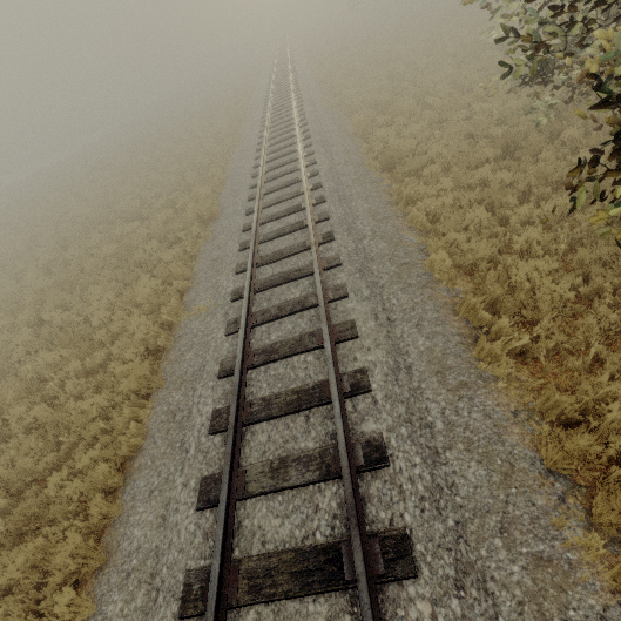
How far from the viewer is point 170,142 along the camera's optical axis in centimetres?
2856

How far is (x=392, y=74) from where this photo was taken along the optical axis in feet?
61.0

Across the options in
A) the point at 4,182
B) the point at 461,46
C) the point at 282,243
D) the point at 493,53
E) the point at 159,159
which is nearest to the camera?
the point at 282,243

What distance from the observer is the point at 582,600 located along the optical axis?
318cm

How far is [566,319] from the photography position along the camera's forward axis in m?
5.58

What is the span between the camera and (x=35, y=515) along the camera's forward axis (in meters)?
6.04

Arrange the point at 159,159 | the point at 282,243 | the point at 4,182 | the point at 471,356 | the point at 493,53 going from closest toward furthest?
the point at 471,356
the point at 282,243
the point at 493,53
the point at 159,159
the point at 4,182

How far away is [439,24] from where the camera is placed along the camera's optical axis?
81.7ft

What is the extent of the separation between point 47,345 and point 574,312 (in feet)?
42.0

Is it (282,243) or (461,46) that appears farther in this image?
(461,46)

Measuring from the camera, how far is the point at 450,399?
16.0ft

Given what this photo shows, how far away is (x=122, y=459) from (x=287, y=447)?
10.8 feet

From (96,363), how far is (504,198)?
997 cm

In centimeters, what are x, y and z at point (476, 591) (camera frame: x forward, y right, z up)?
(339, 147, -250)

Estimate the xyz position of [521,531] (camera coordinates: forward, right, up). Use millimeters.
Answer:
(3635, 2008, -2102)

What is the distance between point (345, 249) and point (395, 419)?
430cm

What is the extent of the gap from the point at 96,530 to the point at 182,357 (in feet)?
10.1

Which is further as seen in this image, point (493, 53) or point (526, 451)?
point (493, 53)

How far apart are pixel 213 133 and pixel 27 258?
13564 mm

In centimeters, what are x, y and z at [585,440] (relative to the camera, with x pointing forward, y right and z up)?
(372, 267, -127)

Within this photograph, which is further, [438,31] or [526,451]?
[438,31]

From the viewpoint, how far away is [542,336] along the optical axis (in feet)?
17.2

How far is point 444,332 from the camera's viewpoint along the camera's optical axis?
5725 millimetres
